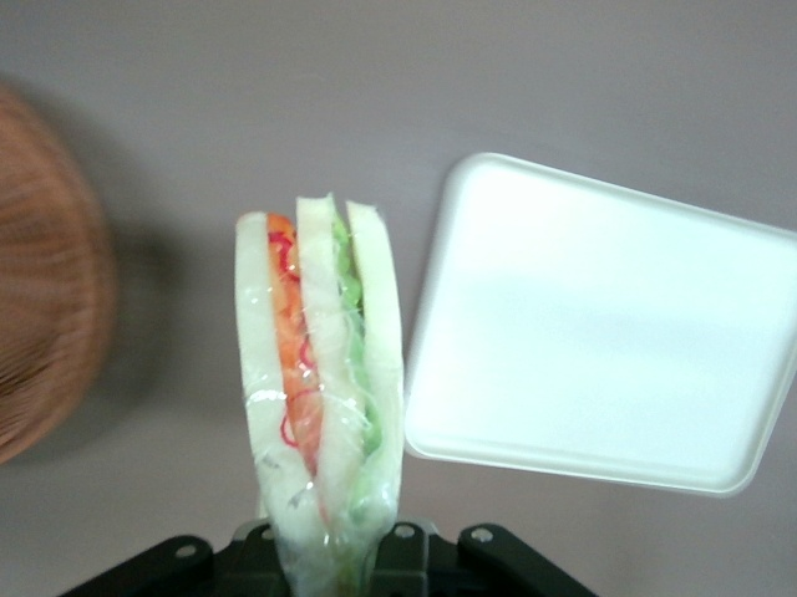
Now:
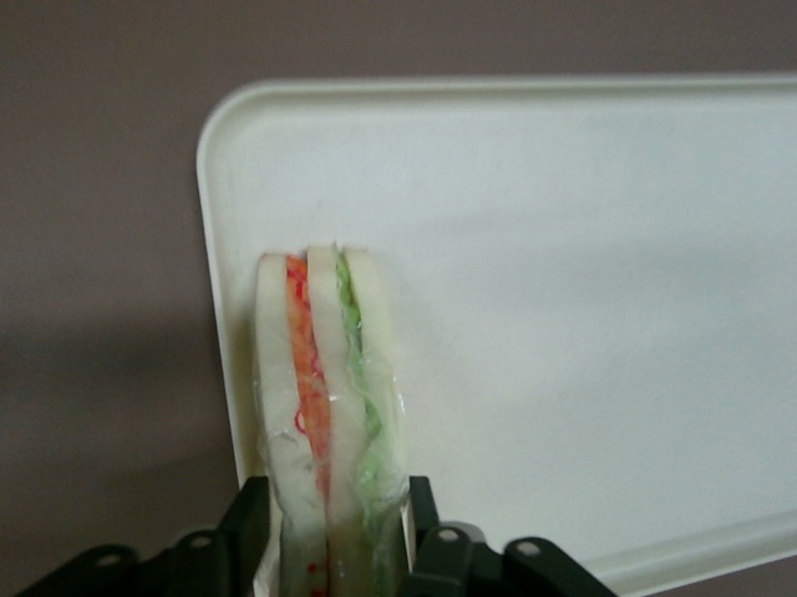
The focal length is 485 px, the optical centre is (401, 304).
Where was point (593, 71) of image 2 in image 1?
[667, 196]
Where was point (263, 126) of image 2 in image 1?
[490, 176]
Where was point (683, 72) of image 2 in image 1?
[717, 210]
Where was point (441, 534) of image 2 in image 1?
on the gripper
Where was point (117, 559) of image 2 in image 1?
on the gripper
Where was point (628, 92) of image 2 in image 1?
[682, 213]
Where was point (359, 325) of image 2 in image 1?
moved
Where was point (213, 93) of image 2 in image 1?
[472, 152]
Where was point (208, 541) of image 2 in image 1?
on the gripper
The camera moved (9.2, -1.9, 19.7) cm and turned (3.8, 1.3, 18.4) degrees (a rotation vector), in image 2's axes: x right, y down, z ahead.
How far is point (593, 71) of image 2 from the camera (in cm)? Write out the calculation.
In image 1: (667, 196)
Lens distortion: small
With the camera's turn undone = (667, 196) rotated by (-3.8, -1.3, -18.4) degrees = (607, 156)
Disparity in y = 156 − 71 = 85 px
Pixels from centre = 156 − 304 = -148 px
Depth = (focal length × move down − pixels from centre × move ahead) / disparity = (485 × (-1.9) − (-148) × 19.7) / 85 = (-921.5 − (-2915.6)) / 85 = 1994.1 / 85 = 23.5 cm
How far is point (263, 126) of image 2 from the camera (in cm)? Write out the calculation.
In image 1: (490, 176)
Lens distortion: small
With the camera's turn undone = (490, 176) rotated by (-3.8, -1.3, -18.4) degrees = (439, 190)
Disparity in x = 439 − 263 = 176 px
Pixels from centre = 439 − 401 = 38 px
Depth = (focal length × move right − pixels from centre × move ahead) / disparity = (485 × 9.2 − 38 × 19.7) / 176 = (4462 − 748.6) / 176 = 3713.4 / 176 = 21.1 cm
